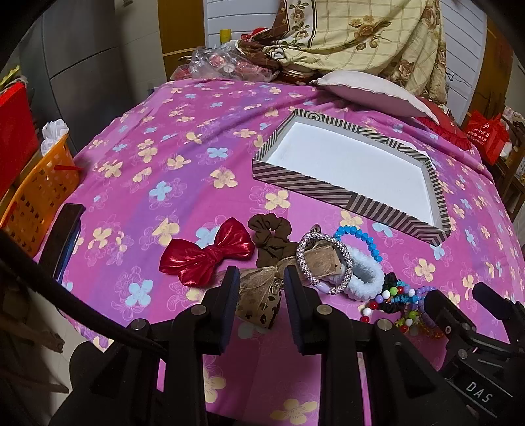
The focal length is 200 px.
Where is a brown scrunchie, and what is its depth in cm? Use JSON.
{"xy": [274, 247], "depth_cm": 21.0}
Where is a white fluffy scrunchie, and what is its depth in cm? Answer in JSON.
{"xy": [365, 284], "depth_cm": 16.8}
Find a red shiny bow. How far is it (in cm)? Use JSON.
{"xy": [183, 258], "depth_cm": 20.9}
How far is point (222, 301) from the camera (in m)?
0.086
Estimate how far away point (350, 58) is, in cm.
64.4
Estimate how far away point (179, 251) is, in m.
0.214
